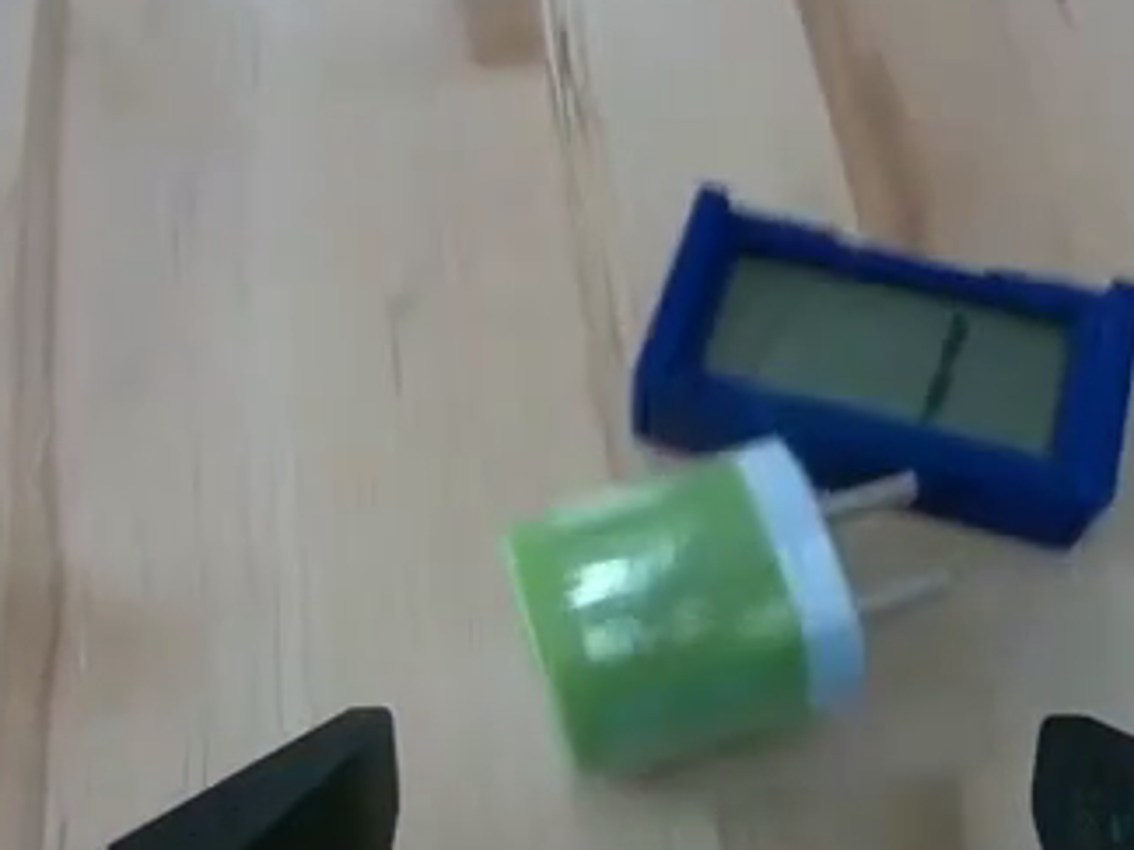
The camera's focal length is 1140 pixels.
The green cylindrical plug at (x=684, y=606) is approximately 3.5 cm in width.
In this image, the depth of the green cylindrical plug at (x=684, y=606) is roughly 12.4 cm.
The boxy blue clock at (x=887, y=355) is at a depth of 15.2 cm.
